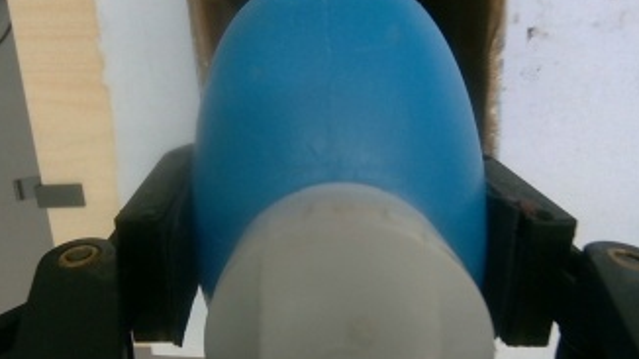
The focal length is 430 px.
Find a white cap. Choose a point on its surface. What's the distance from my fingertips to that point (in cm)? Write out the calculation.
Where the fingertips would meet: at (319, 173), depth ≈ 11.4 cm
White cap: at (347, 301), depth ≈ 5.2 cm
Forward = object depth - fingertip depth = 5.2 - 11.4 = -6.2 cm
Right of the fingertips ≈ -0.2 cm
Down from the fingertips ≈ 1.1 cm
Total distance = sqrt(forward^2 + right^2 + down^2) = sqrt((-6.2)^2 + (-0.2)^2 + 1.1^2) = 6.3 cm
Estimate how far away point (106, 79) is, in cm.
34.3
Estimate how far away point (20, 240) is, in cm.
123.0
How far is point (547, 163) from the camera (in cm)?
30.0
